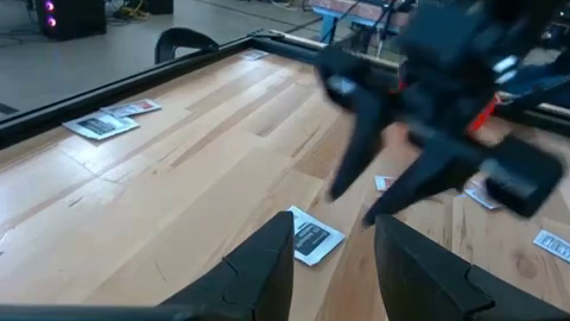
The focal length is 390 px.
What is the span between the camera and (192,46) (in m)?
0.660

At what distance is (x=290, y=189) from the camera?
37.8 centimetres

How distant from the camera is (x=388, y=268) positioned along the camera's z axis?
0.092m

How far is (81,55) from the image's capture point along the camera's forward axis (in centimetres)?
274.1

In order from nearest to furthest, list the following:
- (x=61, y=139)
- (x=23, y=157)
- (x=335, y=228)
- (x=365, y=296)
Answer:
(x=365, y=296), (x=335, y=228), (x=23, y=157), (x=61, y=139)

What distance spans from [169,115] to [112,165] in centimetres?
12.2

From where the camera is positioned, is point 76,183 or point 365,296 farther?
point 76,183

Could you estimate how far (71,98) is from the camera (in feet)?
1.482

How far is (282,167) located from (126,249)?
0.177m

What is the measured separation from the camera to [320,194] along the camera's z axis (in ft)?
1.244

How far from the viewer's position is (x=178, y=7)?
12.275 ft

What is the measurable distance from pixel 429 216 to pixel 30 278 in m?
0.328

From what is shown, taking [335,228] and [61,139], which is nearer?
[335,228]

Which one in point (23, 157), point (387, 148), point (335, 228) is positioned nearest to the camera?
point (335, 228)

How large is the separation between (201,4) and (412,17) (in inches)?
164.71

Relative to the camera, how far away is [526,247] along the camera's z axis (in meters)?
0.350

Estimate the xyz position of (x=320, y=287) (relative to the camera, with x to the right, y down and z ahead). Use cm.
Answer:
(2.6, 9.3, 27.8)

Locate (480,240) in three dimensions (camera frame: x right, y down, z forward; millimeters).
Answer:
(184, 75, 349)

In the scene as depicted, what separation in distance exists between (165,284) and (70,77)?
252.5cm

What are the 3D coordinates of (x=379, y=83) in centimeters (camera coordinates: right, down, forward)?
(7.5, -6.0, 30.1)

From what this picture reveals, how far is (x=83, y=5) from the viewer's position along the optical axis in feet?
9.751

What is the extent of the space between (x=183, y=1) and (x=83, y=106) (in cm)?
398.0

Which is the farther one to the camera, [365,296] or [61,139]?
[61,139]
